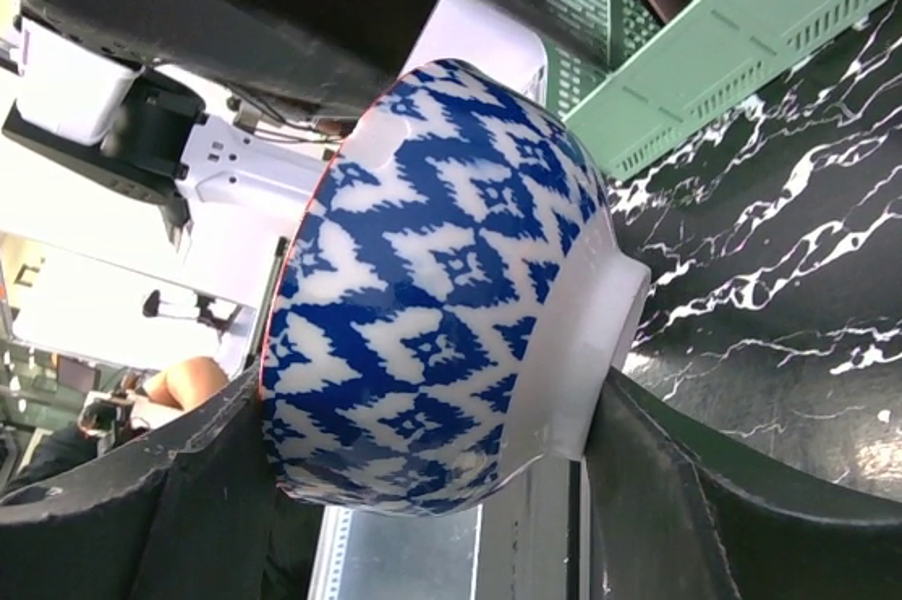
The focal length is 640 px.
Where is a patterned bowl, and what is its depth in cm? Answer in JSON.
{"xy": [460, 298], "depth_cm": 11.1}
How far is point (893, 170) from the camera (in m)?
0.338
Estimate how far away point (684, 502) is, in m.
0.079
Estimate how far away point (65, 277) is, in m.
3.020
